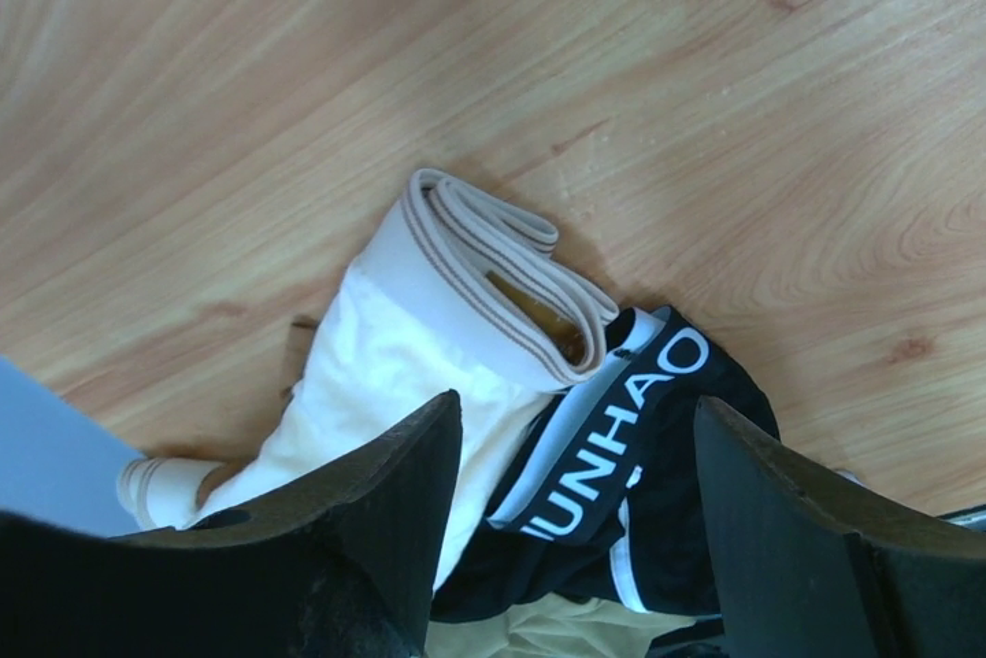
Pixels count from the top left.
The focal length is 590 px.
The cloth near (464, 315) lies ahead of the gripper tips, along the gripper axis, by 45mm.
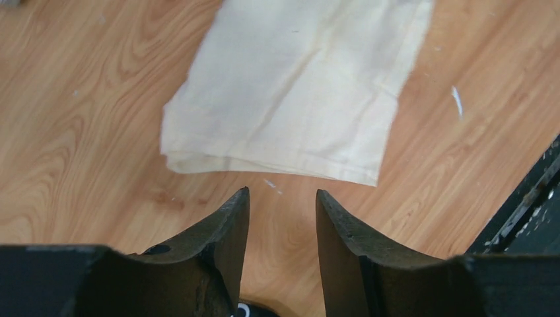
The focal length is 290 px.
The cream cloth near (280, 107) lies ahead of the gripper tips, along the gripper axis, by 118mm.
